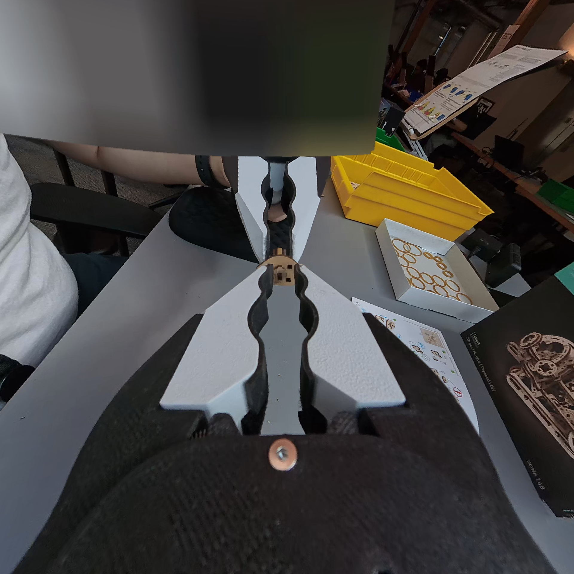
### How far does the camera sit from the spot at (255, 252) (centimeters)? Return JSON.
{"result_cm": 18.2}

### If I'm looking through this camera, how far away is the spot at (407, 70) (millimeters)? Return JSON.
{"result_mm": 4383}

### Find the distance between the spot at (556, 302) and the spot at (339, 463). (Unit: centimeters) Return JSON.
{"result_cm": 35.0}

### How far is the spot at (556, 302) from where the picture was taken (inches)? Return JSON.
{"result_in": 10.2}

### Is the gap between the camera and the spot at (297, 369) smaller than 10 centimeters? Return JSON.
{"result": false}

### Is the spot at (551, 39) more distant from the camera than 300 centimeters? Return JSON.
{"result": true}

